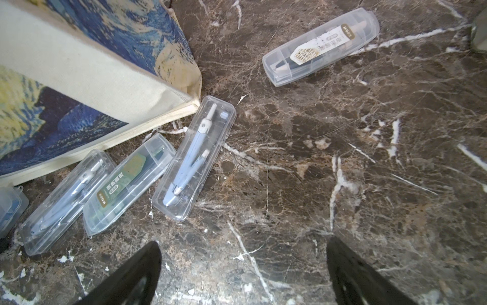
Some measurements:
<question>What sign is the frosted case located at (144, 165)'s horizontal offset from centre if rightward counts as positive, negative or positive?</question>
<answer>negative</answer>
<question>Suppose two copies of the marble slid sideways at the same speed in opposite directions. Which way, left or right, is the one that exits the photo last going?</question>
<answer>left</answer>
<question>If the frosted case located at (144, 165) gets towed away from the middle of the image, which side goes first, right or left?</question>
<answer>left</answer>
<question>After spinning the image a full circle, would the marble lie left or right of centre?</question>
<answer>right</answer>
